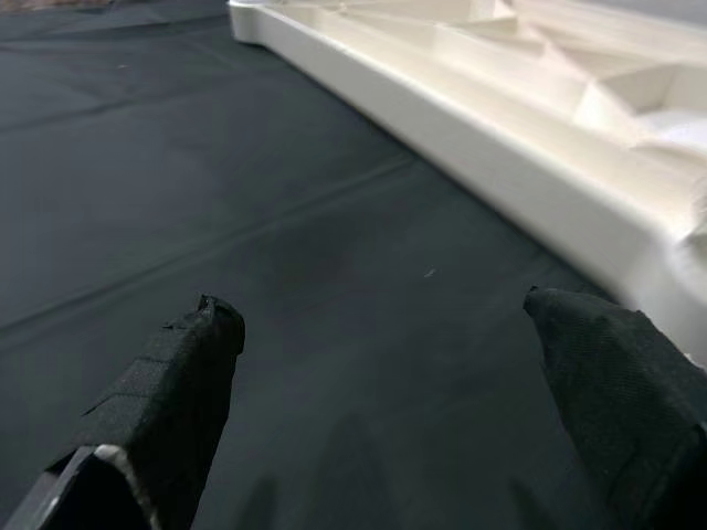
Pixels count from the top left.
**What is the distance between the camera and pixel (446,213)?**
23.8 centimetres

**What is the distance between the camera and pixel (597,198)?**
19.9 centimetres

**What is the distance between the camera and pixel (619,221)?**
19.2 centimetres

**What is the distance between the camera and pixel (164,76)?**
37.2 centimetres

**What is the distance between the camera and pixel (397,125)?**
30.4 centimetres

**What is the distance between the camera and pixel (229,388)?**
9.3 centimetres

